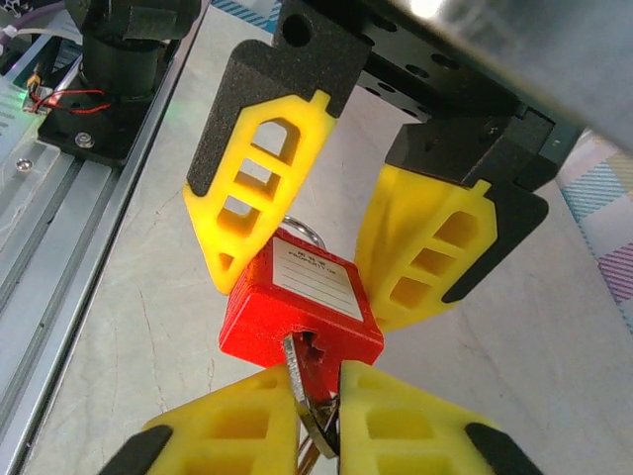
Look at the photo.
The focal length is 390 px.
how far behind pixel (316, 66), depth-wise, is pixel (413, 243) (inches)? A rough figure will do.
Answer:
1 inch.
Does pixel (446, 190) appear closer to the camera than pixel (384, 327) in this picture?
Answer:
Yes.
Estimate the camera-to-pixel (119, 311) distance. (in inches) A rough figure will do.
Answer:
11 inches.
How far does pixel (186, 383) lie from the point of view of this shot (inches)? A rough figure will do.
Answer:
11 inches.
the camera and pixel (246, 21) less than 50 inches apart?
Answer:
Yes.
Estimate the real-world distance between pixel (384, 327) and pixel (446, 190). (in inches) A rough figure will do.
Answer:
2 inches.
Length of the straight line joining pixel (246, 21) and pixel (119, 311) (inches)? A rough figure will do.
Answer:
21 inches.
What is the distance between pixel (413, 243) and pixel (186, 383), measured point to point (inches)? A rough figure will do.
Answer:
9 inches.
